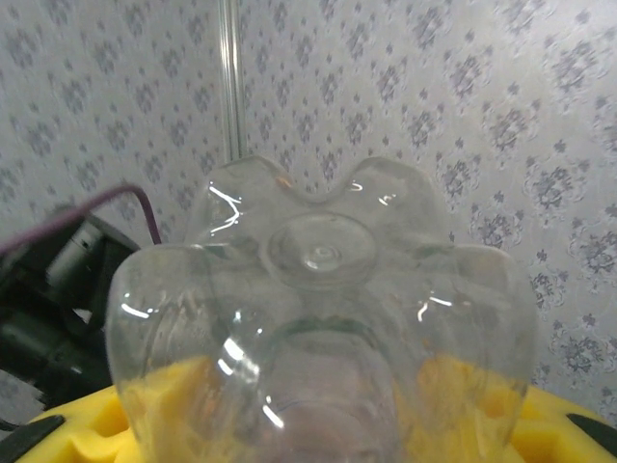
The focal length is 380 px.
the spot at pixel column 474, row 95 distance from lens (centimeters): 47
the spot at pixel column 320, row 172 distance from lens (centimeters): 69
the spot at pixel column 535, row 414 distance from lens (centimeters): 6
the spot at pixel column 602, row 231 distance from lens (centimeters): 41
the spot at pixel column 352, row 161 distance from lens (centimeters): 63
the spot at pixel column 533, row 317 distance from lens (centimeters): 47
